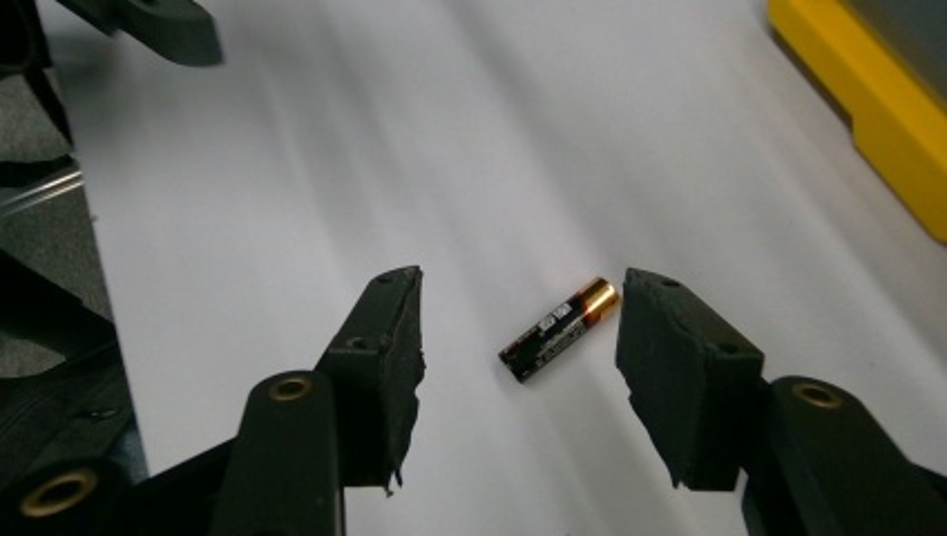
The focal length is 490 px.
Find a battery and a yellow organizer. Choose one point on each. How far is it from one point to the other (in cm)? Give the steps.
Battery: at (586, 307), depth ≈ 17.7 cm
Yellow organizer: at (898, 117), depth ≈ 18.0 cm
Difference in the image plane ≈ 13.8 cm
Depth difference = 18.0 - 17.7 = 0.3 cm
Total distance = √(difference in the image plane² + depth difference²) = √(13.8² + 0.3²) = 13.8 cm
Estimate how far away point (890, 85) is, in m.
0.184
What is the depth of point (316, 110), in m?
0.235
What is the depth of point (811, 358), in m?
0.177
